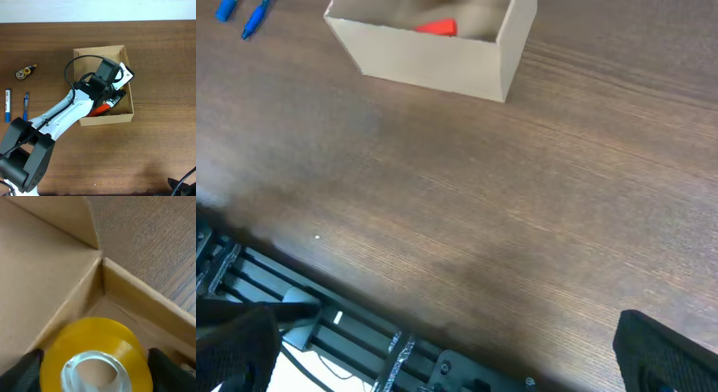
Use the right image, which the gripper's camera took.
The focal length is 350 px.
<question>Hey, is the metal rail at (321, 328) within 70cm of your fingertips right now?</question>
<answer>yes</answer>
